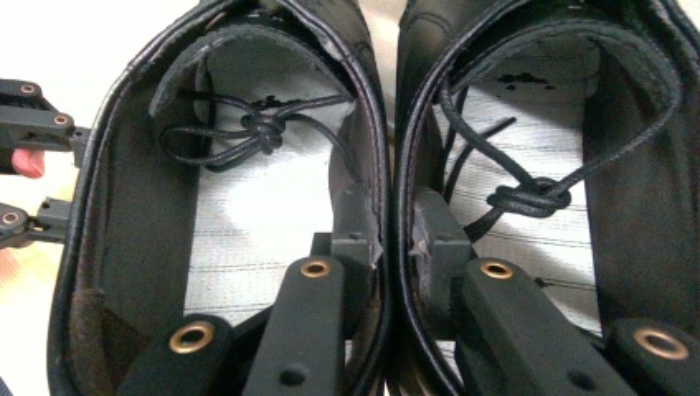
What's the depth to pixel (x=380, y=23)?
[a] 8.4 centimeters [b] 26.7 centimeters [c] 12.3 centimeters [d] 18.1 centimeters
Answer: [b] 26.7 centimeters
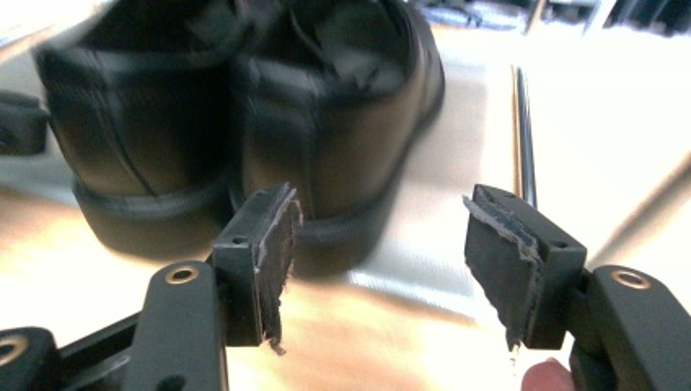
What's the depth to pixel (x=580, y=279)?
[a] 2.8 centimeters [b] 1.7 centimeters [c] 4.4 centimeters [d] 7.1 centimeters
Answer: [d] 7.1 centimeters
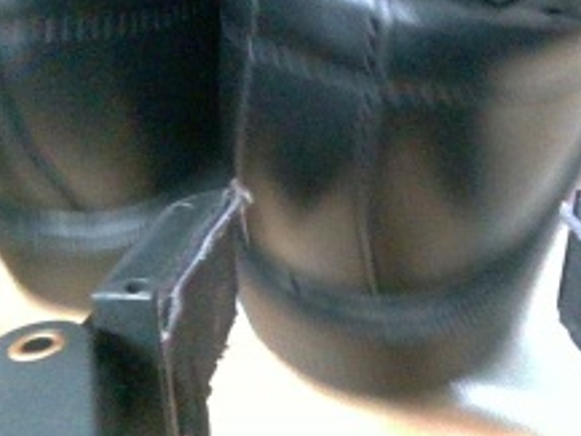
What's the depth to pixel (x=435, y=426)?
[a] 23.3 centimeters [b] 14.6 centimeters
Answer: [b] 14.6 centimeters
